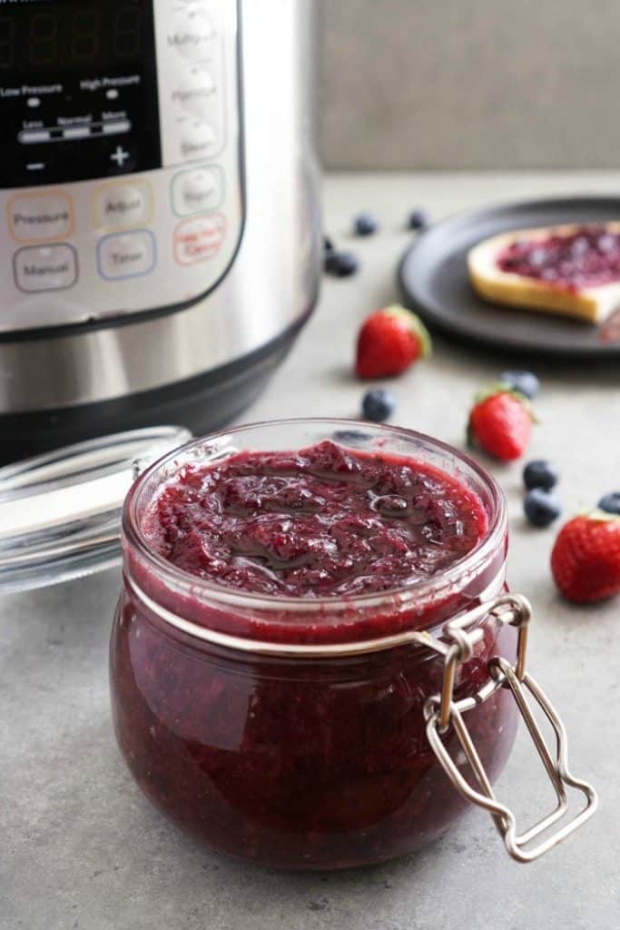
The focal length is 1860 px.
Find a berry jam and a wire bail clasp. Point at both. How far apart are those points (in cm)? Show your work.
Berry jam: at (315, 709), depth ≈ 44.5 cm
Wire bail clasp: at (516, 686), depth ≈ 46.0 cm
Offset in the image plane ≈ 5.0 cm
Depth offset = 46.0 − 44.5 = 1.5 cm
Distance = √(offset in the image plane² + depth offset²) = √(5.0² + 1.5²) = 5.2 cm
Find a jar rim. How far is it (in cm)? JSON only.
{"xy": [323, 601], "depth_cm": 43.9}
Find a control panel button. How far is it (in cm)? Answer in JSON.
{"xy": [40, 217], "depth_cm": 58.3}
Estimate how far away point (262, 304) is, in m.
0.663
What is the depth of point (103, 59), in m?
0.570
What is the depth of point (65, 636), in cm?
58.4
